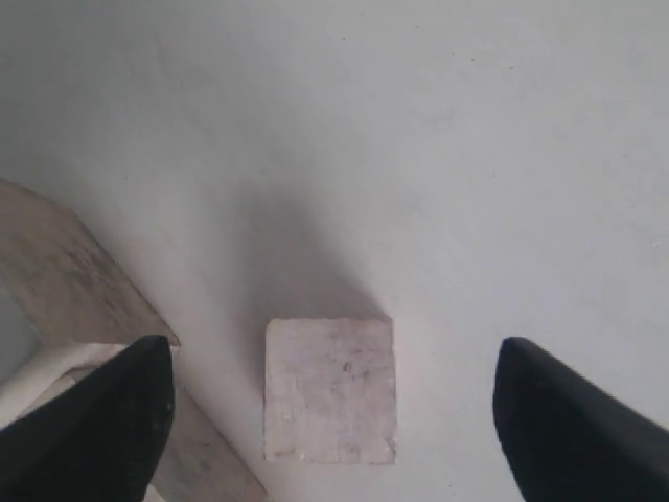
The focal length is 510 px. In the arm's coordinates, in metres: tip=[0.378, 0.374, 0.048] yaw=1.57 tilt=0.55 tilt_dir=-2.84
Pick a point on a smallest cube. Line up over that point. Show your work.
Smallest cube: pixel (329, 395)
Going straight down, the gripper lands at: (346, 358)
Offset right in the picture: about -0.004 m
Offset up in the picture: about -0.010 m
Picture right, in the arm's axes = (cos(yaw), sin(yaw)) = (cos(1.57), sin(1.57)) = (0.001, 1.000)
Picture up, in the arm's axes = (-sin(yaw), cos(yaw)) = (-1.000, 0.001)
Move = offset right * picture right + offset up * picture up = -0.004 * (0.001, 1.000) + (-0.010) * (-1.000, 0.001) = (0.010, -0.004) m
Goal = tip + move = (0.378, 0.374) + (0.010, -0.004) = (0.388, 0.370) m
Length of the move = sqrt(0.010^2 + (-0.004)^2) = 0.011 m
Lined up already (within 0.02 m)? 0.011 < 0.02, so yes
